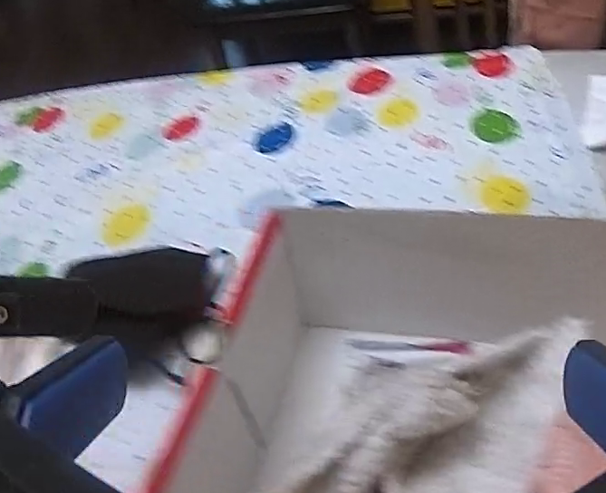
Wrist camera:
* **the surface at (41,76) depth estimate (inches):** 103.7
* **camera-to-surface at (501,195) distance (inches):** 20.9
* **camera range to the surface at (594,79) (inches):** 24.5
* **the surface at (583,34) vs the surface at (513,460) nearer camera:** surface at (513,460)
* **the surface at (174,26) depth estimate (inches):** 107.4
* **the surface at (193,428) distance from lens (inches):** 12.1
